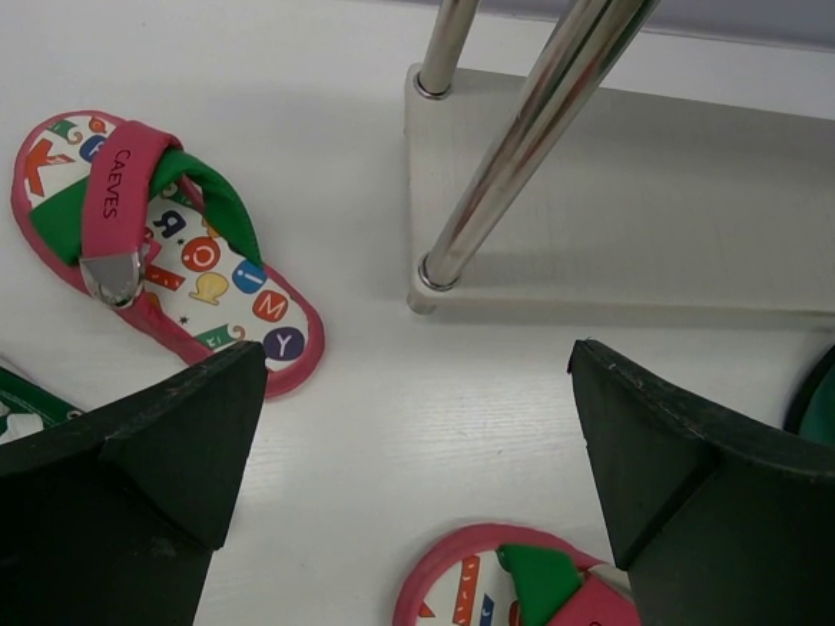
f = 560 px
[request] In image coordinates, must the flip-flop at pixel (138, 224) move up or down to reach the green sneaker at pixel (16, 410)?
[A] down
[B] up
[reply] A
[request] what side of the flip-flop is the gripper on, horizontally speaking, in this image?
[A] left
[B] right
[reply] B
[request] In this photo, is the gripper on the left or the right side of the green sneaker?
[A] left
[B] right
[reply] B
